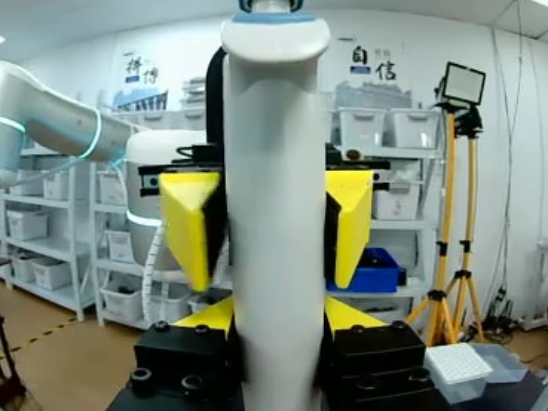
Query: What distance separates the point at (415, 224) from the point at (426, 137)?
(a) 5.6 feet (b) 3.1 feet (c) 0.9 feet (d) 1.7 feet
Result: d
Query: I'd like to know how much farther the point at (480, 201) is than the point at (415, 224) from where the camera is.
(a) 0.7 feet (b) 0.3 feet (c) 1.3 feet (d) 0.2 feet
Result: c
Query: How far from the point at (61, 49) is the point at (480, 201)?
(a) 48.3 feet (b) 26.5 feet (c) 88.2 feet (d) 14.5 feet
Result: d
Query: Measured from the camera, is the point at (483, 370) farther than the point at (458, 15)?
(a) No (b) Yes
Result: a
